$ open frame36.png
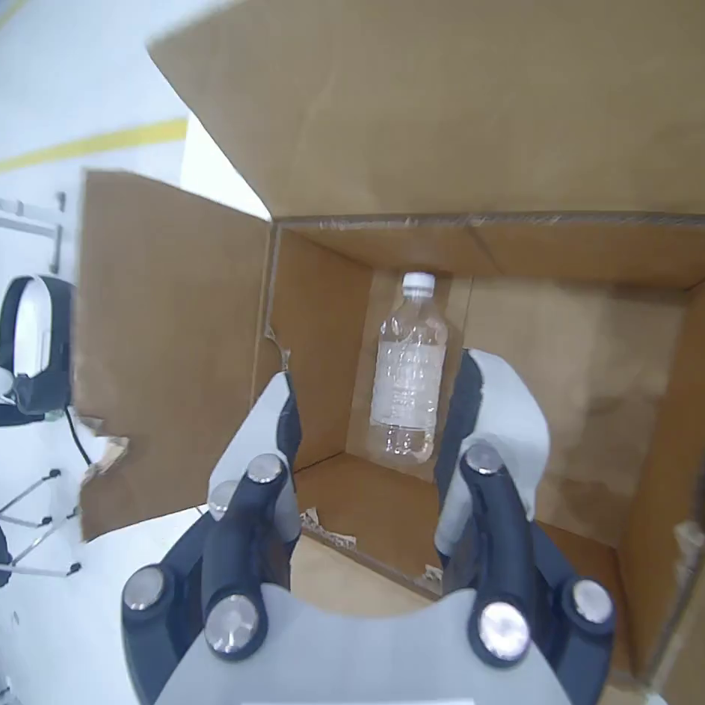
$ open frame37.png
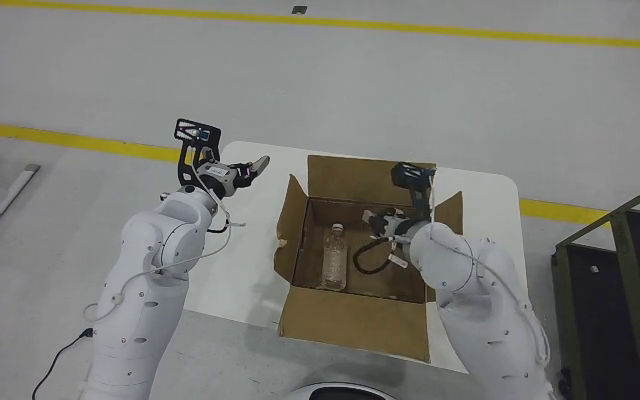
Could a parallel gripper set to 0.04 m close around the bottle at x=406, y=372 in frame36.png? no
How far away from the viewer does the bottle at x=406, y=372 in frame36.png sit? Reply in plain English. Somewhere near 0.341 m.
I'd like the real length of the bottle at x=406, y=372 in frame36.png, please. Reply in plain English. It measures roughly 0.179 m.
